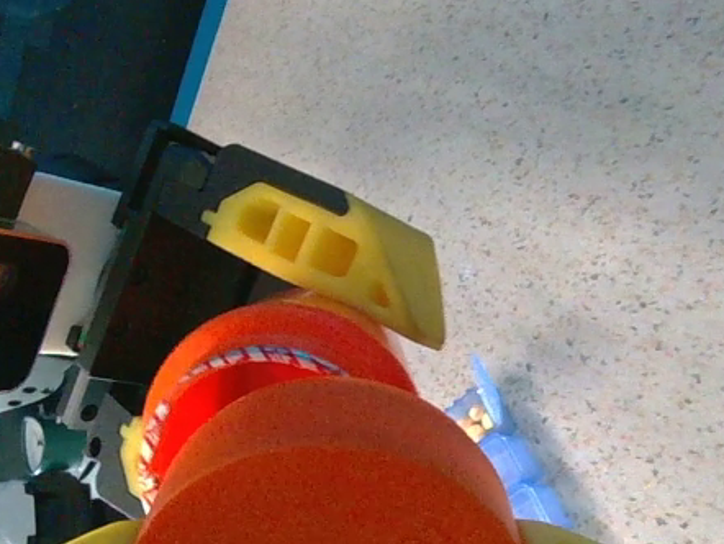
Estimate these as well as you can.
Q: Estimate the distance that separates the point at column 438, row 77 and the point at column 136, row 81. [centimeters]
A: 45.5 cm
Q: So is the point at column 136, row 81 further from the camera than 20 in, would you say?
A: Yes
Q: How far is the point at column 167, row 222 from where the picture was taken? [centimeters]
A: 18.0 cm
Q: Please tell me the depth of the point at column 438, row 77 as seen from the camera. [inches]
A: 17.4 in
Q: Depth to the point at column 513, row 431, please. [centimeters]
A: 34.0 cm
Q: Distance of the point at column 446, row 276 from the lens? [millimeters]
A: 403 mm
